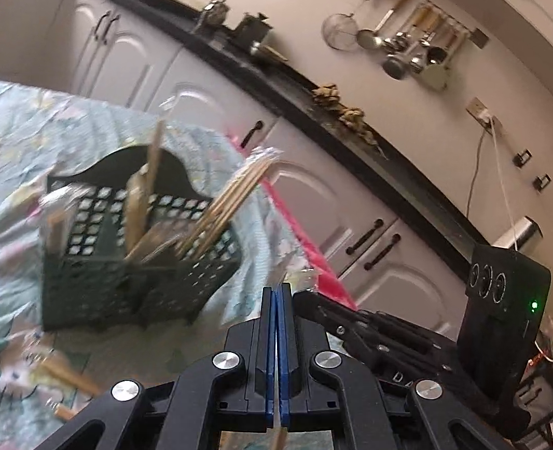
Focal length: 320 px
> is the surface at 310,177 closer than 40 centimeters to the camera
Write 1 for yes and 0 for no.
0
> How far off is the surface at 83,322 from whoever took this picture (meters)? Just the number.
0.243
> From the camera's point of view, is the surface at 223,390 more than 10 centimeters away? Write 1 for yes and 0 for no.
0
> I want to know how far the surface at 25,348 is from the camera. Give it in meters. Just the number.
0.194
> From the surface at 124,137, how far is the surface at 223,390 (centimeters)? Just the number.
54.1
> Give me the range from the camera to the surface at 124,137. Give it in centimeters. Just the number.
50.8
